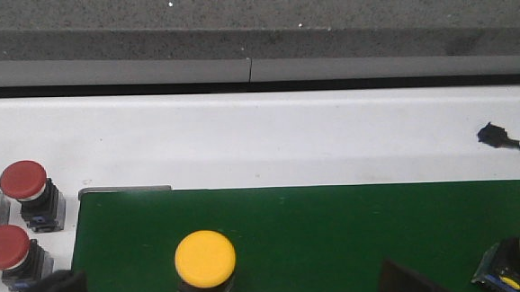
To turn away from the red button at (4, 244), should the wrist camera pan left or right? right
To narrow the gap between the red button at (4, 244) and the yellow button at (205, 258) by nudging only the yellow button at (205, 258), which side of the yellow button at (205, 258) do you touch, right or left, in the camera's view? right
